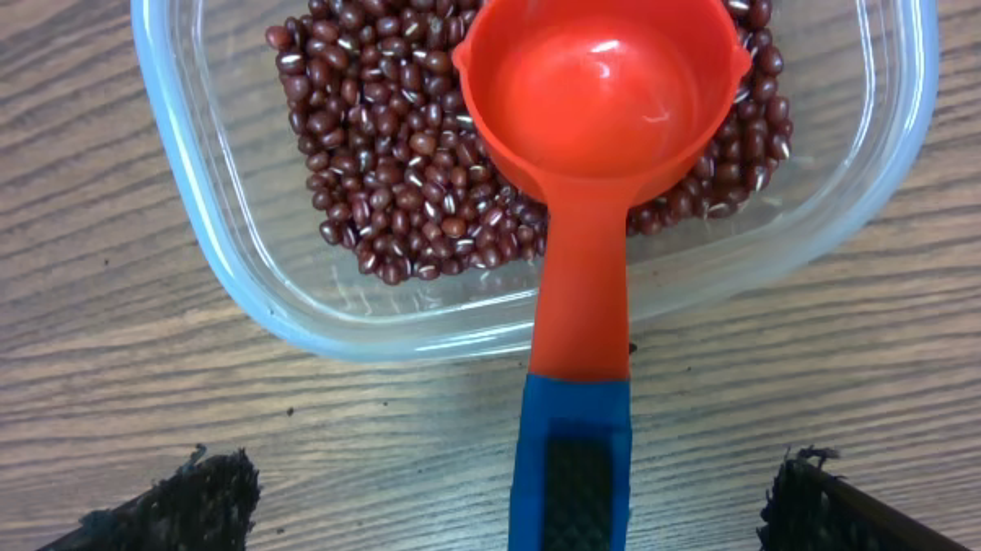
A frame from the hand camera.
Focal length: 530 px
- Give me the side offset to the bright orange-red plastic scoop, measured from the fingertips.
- Just about 2 cm right.
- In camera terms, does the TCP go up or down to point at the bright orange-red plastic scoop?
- Head up to aim at the bright orange-red plastic scoop.
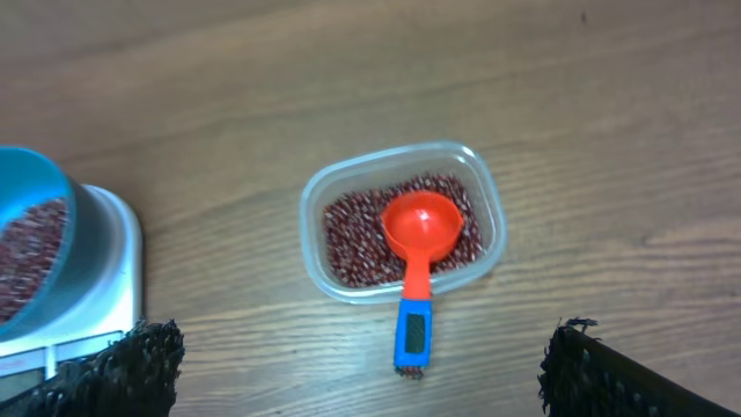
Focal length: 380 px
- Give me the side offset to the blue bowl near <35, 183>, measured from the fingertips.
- Just about 32 cm left.
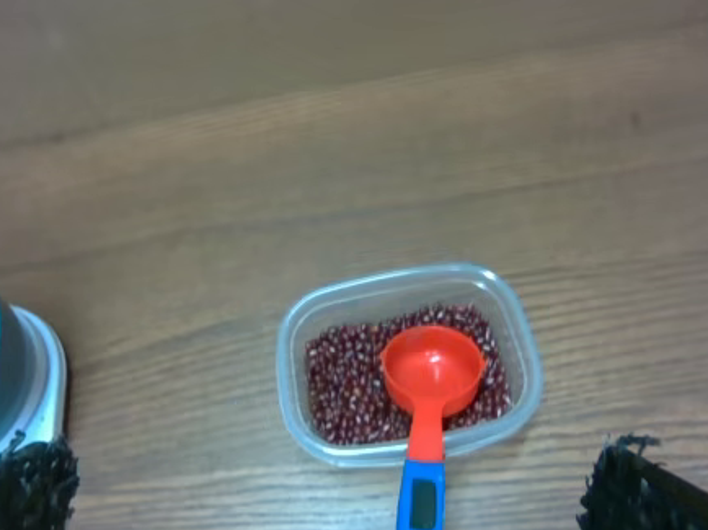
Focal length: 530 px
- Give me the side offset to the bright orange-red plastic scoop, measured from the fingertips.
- Just about 7 cm right.
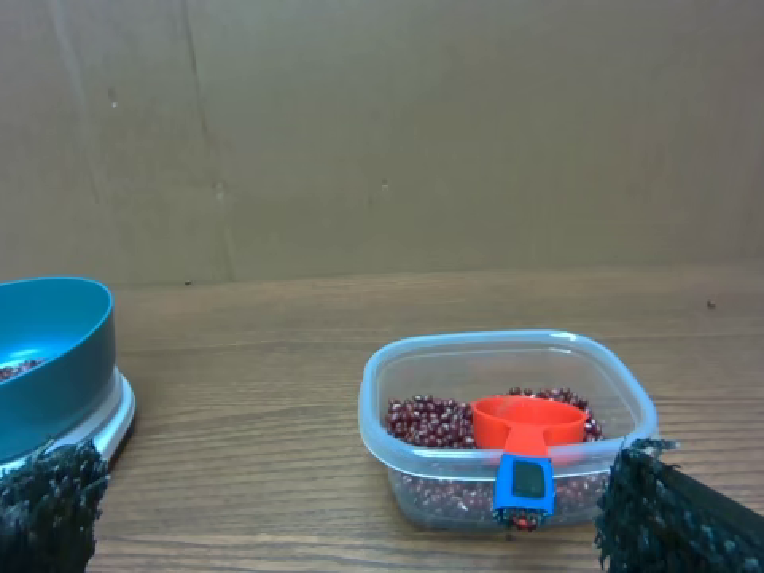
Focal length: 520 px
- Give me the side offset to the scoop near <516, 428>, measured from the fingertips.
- Just about 8 cm right.
